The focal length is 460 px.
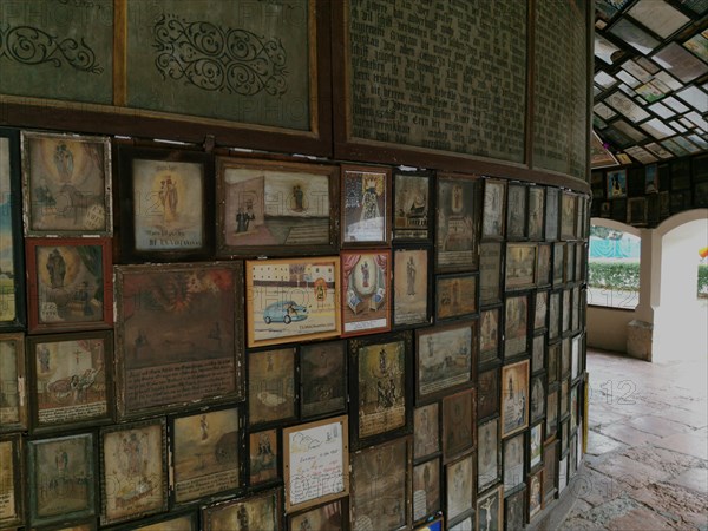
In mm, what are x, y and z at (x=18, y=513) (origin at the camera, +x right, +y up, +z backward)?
(-1087, -804, -1504)

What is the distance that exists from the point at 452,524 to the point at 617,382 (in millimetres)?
5684

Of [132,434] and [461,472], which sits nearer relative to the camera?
[132,434]

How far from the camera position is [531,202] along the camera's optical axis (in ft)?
9.61

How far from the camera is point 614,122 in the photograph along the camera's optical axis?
7.64 metres

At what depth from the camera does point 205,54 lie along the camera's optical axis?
1.70 metres

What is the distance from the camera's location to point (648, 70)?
580cm

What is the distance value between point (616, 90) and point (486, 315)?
577 cm

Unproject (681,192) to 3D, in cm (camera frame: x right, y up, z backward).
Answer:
(545, 121, -772)

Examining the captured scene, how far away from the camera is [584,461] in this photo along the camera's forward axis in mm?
4480

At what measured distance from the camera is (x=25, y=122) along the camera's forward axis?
4.76ft

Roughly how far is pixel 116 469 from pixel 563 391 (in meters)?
3.01

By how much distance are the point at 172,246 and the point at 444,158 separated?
1.38 metres

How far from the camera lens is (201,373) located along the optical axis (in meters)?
1.75

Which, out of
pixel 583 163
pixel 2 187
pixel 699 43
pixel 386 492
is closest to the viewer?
pixel 2 187

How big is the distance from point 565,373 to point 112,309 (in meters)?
3.15

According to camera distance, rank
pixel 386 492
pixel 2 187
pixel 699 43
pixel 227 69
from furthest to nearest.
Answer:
1. pixel 699 43
2. pixel 386 492
3. pixel 227 69
4. pixel 2 187

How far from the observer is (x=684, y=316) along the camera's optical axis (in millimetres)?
8672

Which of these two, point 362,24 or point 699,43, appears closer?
point 362,24

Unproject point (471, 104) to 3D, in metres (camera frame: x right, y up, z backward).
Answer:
(0.63, 0.86, -2.49)

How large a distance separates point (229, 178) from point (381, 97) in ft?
2.70

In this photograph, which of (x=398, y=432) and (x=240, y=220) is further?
(x=398, y=432)

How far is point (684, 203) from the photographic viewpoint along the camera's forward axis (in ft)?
25.3
